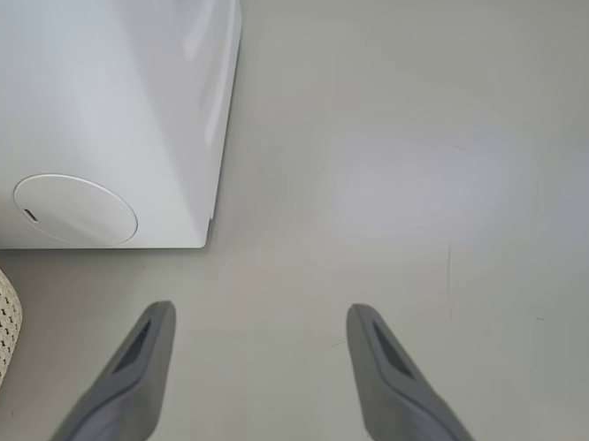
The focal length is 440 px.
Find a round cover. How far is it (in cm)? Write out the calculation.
Pixel: (74, 209)
Edges: (14, 190), (133, 234)
Size in pixels = sqrt((133 - 14)**2 + (234 - 190)**2) = 127 px
True size ~ 10.2 cm
Distance from the camera = focal length * true size / size in pixels = 440 * 10.2 / 127 = 35.3 cm
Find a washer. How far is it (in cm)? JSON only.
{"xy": [79, 59], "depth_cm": 24.3}
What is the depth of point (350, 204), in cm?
44.1
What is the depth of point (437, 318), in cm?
36.3
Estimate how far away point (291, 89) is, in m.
0.556
